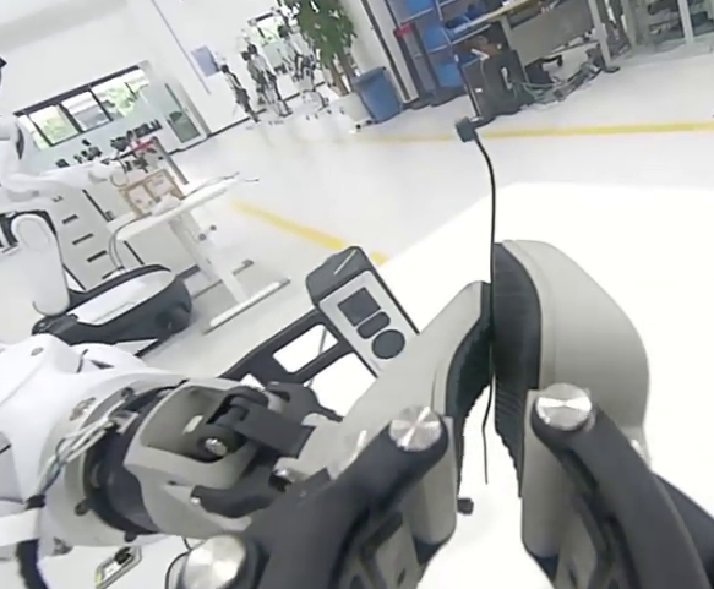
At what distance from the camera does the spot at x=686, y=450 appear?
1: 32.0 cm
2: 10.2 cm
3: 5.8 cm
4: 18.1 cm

1

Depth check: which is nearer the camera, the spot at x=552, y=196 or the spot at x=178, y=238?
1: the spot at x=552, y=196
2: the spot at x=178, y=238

1

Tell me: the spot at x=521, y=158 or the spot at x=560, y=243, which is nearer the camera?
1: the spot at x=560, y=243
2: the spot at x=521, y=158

1

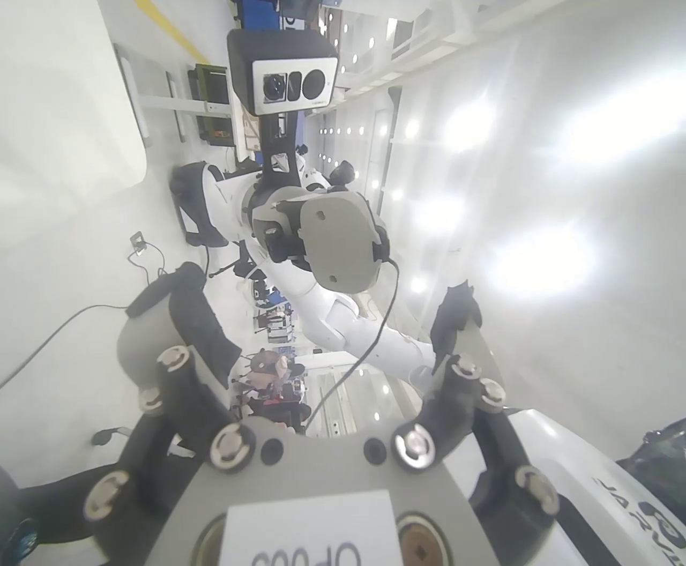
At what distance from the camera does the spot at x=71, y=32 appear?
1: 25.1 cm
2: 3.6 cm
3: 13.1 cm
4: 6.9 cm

1

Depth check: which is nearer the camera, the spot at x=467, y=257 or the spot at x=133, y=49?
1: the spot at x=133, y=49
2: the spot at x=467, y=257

1

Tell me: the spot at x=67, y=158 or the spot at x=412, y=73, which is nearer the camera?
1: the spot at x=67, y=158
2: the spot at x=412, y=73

1

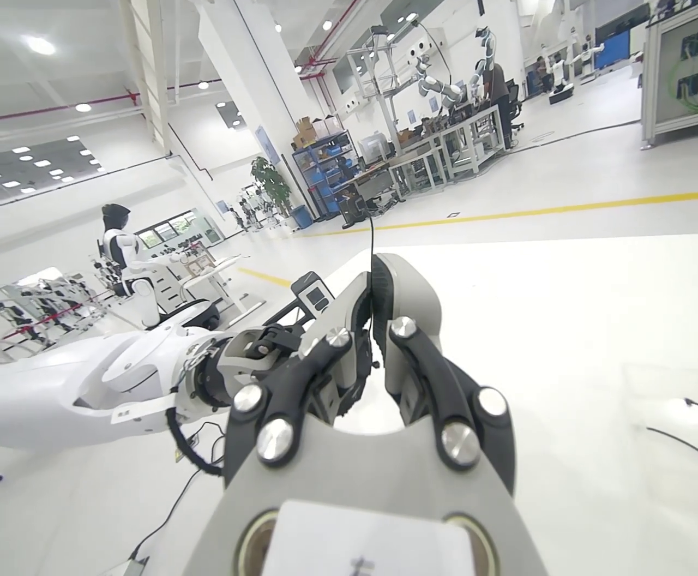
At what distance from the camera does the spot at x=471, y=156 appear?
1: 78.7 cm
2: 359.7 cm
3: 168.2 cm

2

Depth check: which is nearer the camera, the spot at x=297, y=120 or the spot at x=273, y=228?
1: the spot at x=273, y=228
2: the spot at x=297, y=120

2

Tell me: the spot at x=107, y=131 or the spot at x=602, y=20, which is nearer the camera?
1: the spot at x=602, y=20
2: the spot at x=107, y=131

1

